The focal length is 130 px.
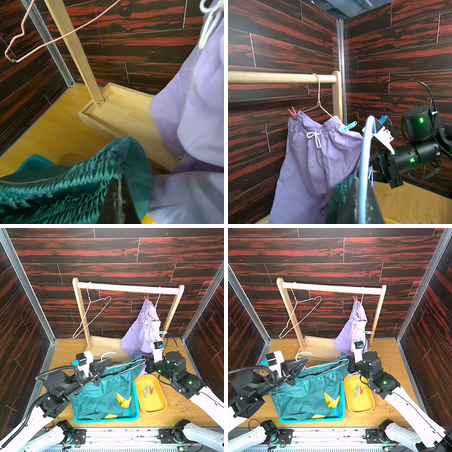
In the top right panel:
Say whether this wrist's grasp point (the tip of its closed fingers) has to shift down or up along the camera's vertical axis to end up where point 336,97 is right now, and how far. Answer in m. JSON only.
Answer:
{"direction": "up", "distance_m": 0.107}

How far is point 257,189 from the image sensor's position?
0.583m

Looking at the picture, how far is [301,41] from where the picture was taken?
66.3 cm

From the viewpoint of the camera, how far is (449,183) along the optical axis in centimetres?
57.0

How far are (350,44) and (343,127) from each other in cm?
62.3

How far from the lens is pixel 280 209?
53.3cm

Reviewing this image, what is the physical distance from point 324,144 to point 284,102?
0.306 m

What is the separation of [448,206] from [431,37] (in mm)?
745

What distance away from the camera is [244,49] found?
50.5 cm

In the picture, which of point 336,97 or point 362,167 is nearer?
point 362,167

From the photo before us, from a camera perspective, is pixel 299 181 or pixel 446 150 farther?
pixel 299 181

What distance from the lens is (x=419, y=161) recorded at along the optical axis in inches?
9.78

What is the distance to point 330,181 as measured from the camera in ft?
1.427

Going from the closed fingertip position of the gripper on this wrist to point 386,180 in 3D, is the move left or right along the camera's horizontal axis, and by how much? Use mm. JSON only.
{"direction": "right", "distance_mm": 93}

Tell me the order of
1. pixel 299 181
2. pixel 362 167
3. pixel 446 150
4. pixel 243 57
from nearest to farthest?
pixel 362 167 < pixel 446 150 < pixel 243 57 < pixel 299 181

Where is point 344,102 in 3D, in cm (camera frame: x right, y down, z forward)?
(4.0, -5.9, 90.3)

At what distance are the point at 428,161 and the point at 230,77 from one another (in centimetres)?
47.5

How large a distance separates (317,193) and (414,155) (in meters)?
0.423

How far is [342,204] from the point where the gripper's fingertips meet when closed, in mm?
76

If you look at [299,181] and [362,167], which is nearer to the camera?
[362,167]

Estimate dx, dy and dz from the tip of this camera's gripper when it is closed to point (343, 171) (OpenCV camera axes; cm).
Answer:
(0.2, 13.4, 32.7)

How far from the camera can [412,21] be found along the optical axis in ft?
1.885

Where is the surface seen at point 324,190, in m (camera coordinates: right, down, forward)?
(-0.052, 0.276, 0.480)

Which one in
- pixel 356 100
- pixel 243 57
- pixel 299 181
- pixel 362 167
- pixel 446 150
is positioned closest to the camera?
pixel 362 167

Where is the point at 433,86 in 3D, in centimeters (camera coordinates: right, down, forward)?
(45.9, -11.9, 55.6)

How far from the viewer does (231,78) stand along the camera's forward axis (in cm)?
33.1

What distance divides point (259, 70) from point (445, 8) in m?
0.815
